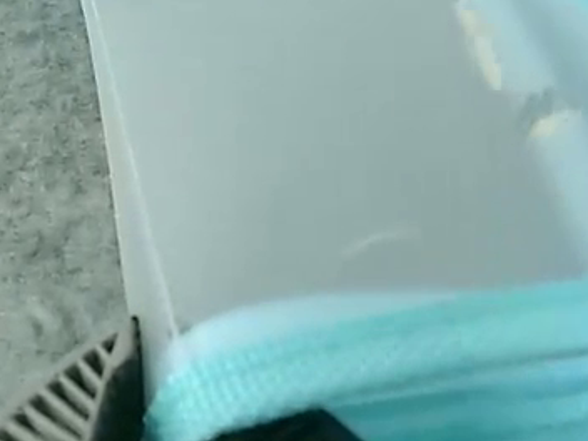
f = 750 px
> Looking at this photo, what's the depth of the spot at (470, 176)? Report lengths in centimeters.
21 cm
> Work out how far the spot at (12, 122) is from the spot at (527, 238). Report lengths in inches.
6 in
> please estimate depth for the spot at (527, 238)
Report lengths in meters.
0.21 m
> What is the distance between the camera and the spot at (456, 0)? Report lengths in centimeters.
24 cm
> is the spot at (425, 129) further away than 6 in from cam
yes
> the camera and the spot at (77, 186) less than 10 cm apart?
no
